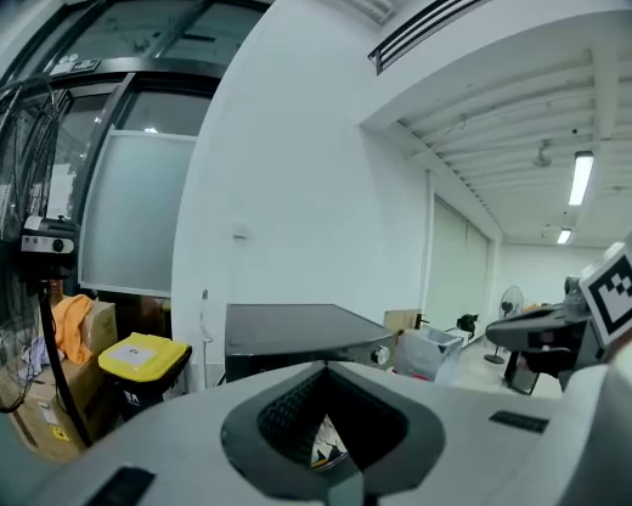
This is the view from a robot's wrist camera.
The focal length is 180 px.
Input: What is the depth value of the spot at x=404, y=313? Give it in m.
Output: 1.74 metres.
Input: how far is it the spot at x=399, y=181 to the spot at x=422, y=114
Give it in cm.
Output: 73 centimetres.
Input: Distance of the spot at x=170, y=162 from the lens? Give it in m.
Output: 1.14 metres.
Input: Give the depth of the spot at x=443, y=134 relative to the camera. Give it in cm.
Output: 158 centimetres.
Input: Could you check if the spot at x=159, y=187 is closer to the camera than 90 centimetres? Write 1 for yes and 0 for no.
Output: 0
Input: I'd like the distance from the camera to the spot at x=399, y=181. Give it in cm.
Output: 173 centimetres.
